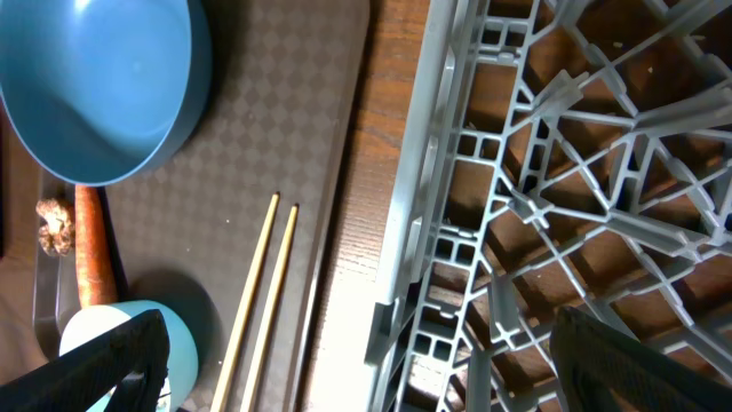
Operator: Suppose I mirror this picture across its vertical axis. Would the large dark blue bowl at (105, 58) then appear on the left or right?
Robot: Right
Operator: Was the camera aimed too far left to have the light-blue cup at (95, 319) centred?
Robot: No
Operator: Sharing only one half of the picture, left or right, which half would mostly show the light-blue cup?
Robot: Left
